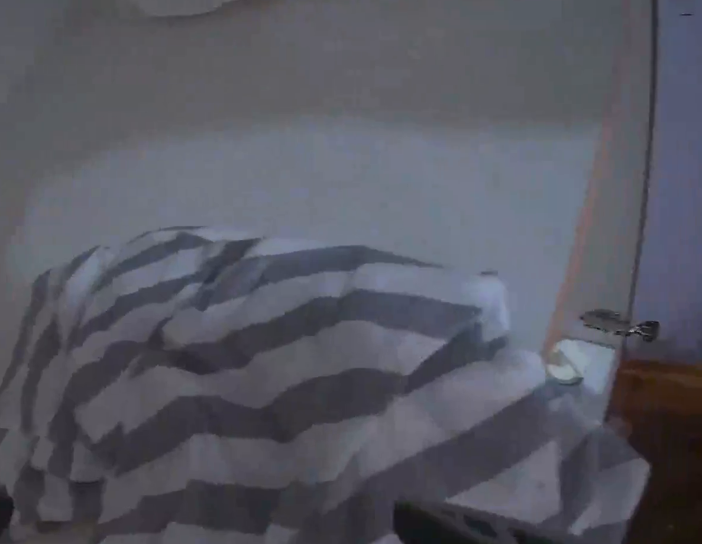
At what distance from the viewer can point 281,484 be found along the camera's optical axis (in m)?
0.160

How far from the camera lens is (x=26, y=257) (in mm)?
347

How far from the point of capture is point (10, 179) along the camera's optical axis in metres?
0.417

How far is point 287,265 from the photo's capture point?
0.202 m

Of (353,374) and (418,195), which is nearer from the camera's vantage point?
(353,374)

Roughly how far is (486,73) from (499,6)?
54 millimetres

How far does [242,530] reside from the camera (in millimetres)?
158

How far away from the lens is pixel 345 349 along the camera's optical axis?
0.170m

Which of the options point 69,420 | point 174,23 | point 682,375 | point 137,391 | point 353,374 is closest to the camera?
point 353,374

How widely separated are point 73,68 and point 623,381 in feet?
3.246

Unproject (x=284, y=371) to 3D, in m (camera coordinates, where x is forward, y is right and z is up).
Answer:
(0.175, -0.018, -0.030)

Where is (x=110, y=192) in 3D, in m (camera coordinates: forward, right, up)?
(0.356, -0.151, 0.055)

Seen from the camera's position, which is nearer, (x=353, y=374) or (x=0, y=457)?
(x=353, y=374)

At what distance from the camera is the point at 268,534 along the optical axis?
15.5 cm

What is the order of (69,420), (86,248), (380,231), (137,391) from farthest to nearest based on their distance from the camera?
(86,248)
(380,231)
(69,420)
(137,391)

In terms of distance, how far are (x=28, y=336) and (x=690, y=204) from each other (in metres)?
0.729

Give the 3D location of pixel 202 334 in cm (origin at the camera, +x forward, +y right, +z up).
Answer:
(19.6, -5.0, -2.1)

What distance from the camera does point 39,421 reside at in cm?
23.7

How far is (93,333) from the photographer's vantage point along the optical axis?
0.230m

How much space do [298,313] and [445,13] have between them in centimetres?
23.3

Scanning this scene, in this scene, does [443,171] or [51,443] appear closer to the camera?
[51,443]

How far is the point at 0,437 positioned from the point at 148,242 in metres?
0.124

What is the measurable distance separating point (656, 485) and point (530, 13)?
2.888 feet
